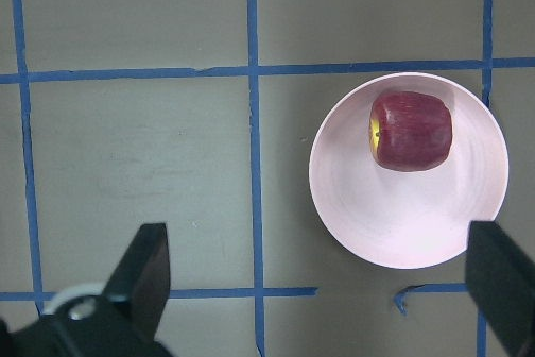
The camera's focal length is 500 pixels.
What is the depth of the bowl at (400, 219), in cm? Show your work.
True size ~ 19.5 cm
Edge pixels: (339, 242), (475, 97)
Apparent size = sqrt((475 - 339)**2 + (242 - 97)**2) = 199 px
Depth = focal length * true size / apparent size = 500 * 19.5 / 199 = 49.0 cm
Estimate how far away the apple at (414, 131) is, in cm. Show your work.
True size ~ 7.3 cm
Edge pixels: (369, 131), (451, 131)
Apparent size = 451 - 369 = 82 px
Depth = focal length * true size / apparent size = 500 * 7.3 / 82 = 44.5 cm
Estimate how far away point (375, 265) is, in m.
0.526
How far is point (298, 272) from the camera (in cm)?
52.8
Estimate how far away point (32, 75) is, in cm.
50.9
